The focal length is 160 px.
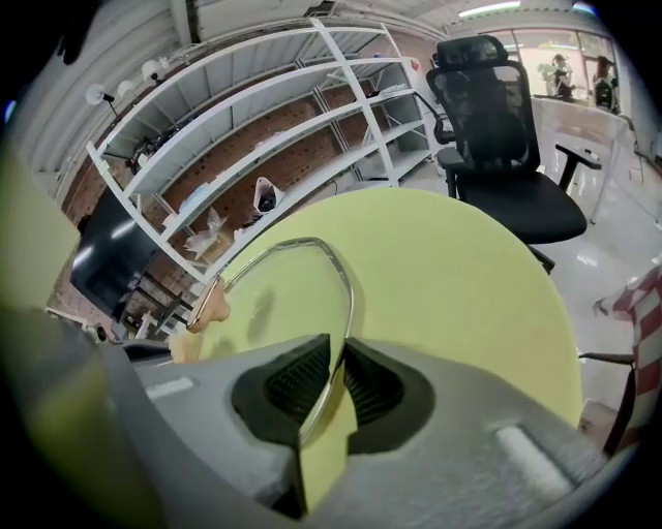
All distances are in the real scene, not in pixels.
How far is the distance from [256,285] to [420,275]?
9.53 inches

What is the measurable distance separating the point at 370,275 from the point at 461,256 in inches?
3.40

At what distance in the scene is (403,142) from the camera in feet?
6.742

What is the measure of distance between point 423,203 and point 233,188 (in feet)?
5.929

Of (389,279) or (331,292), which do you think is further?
(331,292)

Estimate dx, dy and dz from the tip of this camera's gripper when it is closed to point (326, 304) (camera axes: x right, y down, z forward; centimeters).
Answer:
(-0.2, -0.7, 4.7)

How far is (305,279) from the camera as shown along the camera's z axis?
0.640 ft

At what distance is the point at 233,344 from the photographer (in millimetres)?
179

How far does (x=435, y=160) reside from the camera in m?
1.881

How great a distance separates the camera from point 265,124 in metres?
1.269

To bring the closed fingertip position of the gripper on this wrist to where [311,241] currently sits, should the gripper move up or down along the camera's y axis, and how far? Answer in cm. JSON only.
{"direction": "up", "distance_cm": 8.1}

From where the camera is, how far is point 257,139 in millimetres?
1303

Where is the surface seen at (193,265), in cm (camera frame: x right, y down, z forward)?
(-113.9, 4.9, 100.3)

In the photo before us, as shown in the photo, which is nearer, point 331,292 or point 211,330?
point 331,292

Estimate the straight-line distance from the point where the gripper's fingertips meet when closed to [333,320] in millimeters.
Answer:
36

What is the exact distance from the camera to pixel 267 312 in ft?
0.612

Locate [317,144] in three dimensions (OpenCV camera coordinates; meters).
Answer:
(-0.224, -1.398, 1.638)

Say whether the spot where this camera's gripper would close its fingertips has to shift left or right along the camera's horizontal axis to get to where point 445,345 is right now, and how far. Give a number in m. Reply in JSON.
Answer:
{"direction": "right", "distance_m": 0.080}

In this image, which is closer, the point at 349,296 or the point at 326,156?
the point at 349,296

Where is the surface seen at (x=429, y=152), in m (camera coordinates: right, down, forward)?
(1.369, -1.552, 1.802)

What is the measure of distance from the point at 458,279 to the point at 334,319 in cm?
11.4

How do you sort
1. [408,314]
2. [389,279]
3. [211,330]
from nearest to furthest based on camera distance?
1. [408,314]
2. [389,279]
3. [211,330]

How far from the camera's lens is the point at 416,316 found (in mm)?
107

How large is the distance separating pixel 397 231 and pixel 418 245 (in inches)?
1.33

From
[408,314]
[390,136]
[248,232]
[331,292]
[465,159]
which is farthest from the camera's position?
[390,136]

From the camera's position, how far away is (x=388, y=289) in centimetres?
13.3

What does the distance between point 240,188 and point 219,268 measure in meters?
0.908
